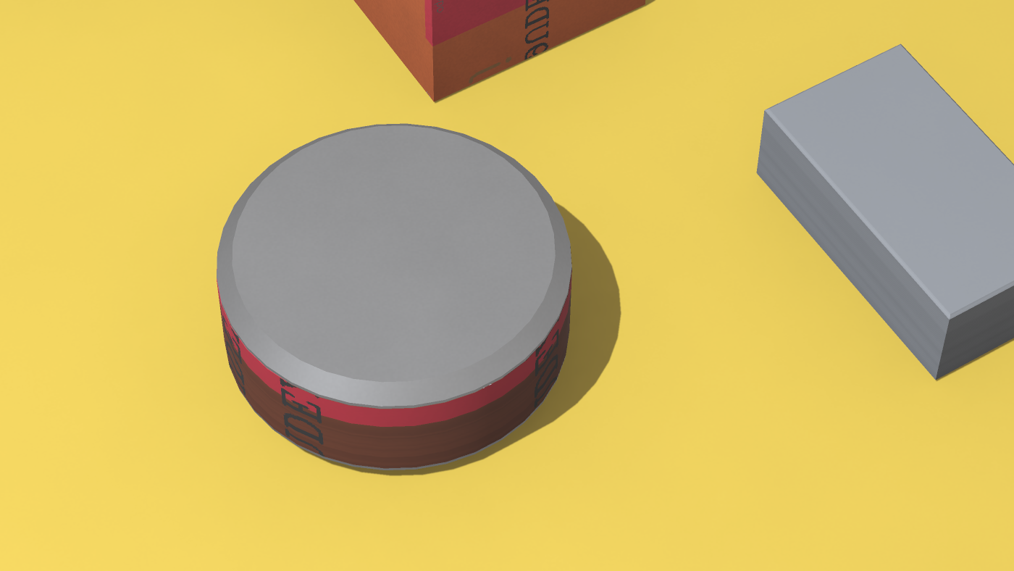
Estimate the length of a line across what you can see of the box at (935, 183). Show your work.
Real size ≈ 4.9 cm
Edges: (839, 267), (988, 138)
Size in pixels = √((988 - 839)² + (267 - 138)²) = 197 px
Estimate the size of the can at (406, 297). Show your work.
Real size ≈ 8.3 cm
Edges: (219, 297), (570, 297)
Size in pixels = 570 - 219 = 351 px
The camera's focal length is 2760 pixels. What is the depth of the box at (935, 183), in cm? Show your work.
Distance from the camera = focal length · real size / size in pixels = 2760 · 4.9 / 197 = 68.6 cm
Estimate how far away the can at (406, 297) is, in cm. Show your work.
Distance from the camera = focal length · real size / size in pixels = 2760 · 8.3 / 351 = 65.3 cm
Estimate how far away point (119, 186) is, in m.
0.71
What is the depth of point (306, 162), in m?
0.67
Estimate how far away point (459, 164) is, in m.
0.67
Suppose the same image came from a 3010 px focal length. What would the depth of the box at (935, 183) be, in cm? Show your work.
Distance from the camera = focal length · real size / size in pixels = 3010 · 4.9 / 197 = 74.9 cm
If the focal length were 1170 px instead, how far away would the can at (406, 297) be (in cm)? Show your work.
Distance from the camera = focal length · real size / size in pixels = 1170 · 8.3 / 351 = 27.7 cm
